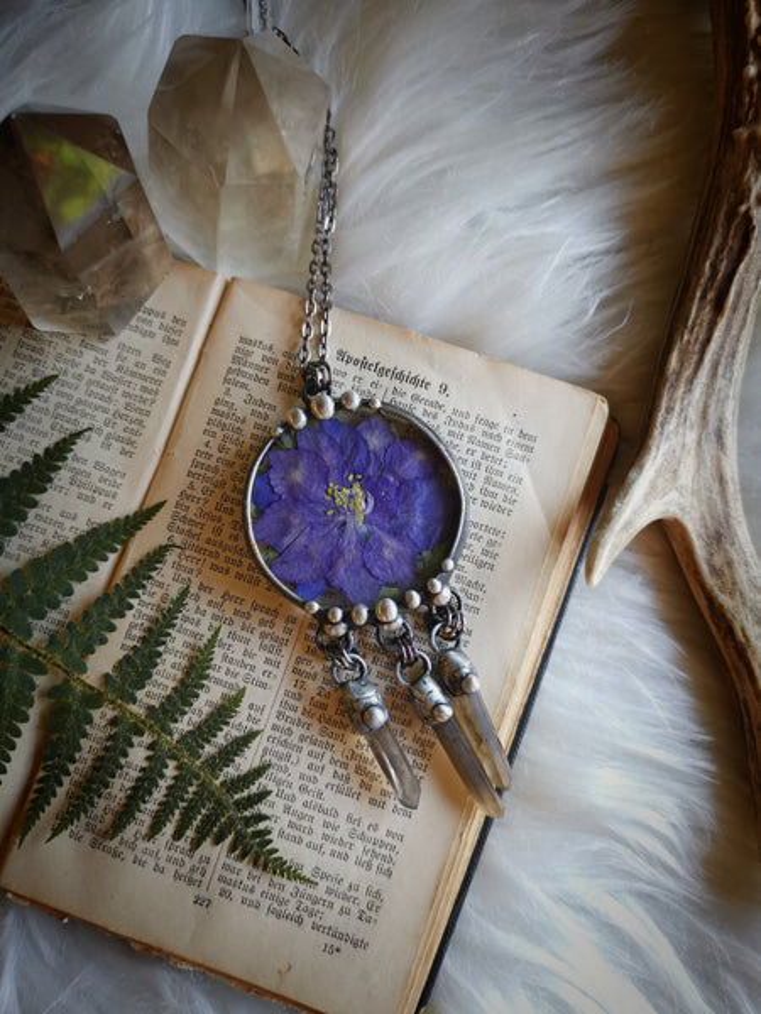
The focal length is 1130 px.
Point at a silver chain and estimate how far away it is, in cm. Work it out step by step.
Position in the image: (320, 276)
Edge pixels: (310, 394), (330, 120)
Size in the image = sqrt((330 - 310)^2 + (394 - 120)^2) = 275 px
Actual size ≈ 6.1 cm
Depth = focal length * actual size / size in the image = 1130 * 6.1 / 275 = 25.1 cm
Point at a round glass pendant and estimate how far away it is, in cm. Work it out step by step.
Position in the image: (354, 506)
Edge pixels: (251, 474), (464, 539)
Size in the image = sqrt((464 - 251)^2 + (539 - 474)^2) = 223 px
Actual size ≈ 4.6 cm
Depth = focal length * actual size / size in the image = 1130 * 4.6 / 223 = 23.3 cm
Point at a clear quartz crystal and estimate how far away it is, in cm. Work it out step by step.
Position in the image: (237, 154)
Edge pixels: (229, 39), (247, 276)
Size in the image = sqrt((247 - 229)^2 + (276 - 39)^2) = 238 px
Actual size ≈ 5.0 cm
Depth = focal length * actual size / size in the image = 1130 * 5.0 / 238 = 23.7 cm
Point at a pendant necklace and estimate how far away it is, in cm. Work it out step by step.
Position in the image: (372, 546)
Edge pixels: (327, 125), (484, 810)
Size in the image = sqrt((484 - 327)^2 + (810 - 125)^2) = 703 px
Actual size ≈ 14.4 cm
Depth = focal length * actual size / size in the image = 1130 * 14.4 / 703 = 23.1 cm
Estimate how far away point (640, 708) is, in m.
0.244
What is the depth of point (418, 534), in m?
0.232
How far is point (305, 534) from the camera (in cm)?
23.1
